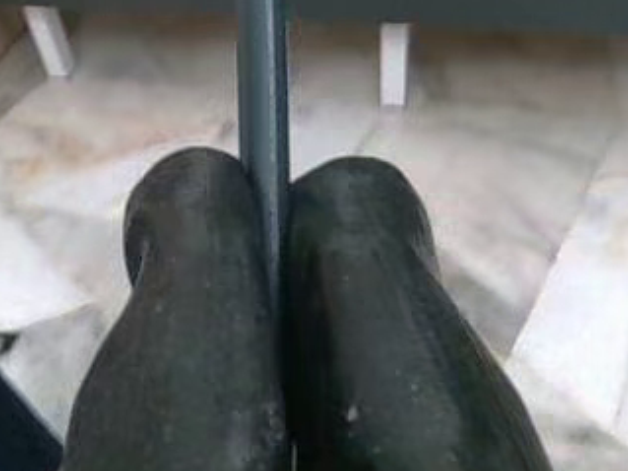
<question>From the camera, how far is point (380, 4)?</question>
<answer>Around 96.2 cm</answer>
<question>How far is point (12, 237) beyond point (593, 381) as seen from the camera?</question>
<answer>Around 16.0 cm</answer>
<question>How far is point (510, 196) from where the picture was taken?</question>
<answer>Around 105.5 cm</answer>
